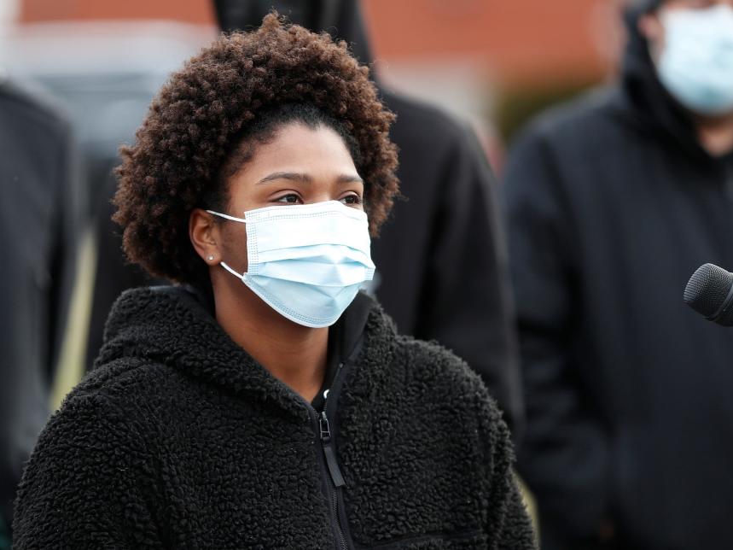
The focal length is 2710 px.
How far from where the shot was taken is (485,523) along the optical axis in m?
5.87

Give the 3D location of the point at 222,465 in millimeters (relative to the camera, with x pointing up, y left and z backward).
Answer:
(-378, 286, -5378)

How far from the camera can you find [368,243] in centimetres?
594

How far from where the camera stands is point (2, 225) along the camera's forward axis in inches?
358

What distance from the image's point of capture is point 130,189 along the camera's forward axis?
5912mm

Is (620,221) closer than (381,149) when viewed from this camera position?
No

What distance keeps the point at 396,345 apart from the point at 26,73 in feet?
91.1

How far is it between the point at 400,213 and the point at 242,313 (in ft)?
9.10

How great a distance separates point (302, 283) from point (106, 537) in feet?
2.78

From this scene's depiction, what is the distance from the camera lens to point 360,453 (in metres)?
5.64

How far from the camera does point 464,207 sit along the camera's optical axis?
28.8ft

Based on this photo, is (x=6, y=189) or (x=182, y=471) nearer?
(x=182, y=471)

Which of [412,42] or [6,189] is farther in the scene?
[412,42]

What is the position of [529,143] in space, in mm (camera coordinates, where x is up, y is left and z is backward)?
(509, -633, -10550)

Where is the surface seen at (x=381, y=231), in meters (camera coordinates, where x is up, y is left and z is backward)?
(0.14, -0.05, -8.49)

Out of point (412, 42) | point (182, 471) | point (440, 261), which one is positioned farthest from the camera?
point (412, 42)

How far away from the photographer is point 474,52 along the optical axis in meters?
59.9

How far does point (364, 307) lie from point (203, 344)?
0.57 metres

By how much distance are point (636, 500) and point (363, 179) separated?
3563 mm

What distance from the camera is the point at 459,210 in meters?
8.74

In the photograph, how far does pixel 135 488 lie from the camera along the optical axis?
5.22 meters

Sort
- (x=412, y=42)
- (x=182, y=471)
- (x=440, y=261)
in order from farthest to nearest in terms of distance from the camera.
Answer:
(x=412, y=42), (x=440, y=261), (x=182, y=471)

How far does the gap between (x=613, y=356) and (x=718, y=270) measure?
4.63 metres
